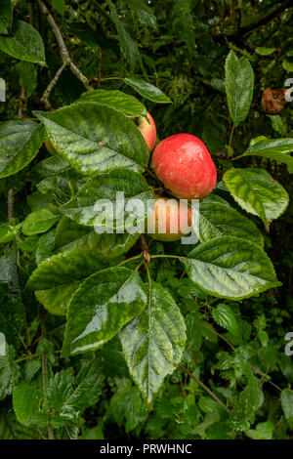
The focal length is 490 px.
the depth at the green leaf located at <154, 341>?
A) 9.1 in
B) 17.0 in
B
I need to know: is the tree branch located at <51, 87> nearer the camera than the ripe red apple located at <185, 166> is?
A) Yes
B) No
B
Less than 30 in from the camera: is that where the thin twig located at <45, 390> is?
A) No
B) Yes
B
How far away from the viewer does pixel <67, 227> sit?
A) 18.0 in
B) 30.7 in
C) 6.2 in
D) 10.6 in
A
